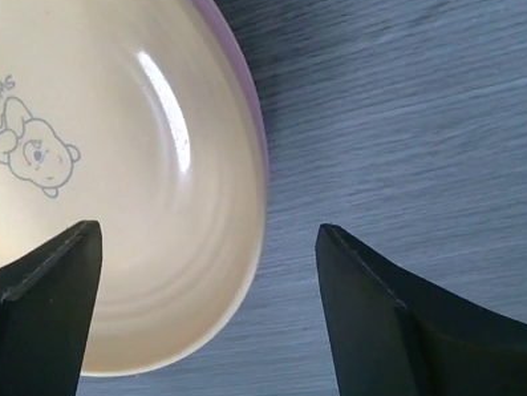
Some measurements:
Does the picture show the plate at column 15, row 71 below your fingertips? No.
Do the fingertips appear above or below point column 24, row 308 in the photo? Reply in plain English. In the photo, the fingertips are above point column 24, row 308.
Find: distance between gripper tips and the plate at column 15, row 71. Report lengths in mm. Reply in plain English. The plate at column 15, row 71 sits 101mm from the gripper's fingertips.
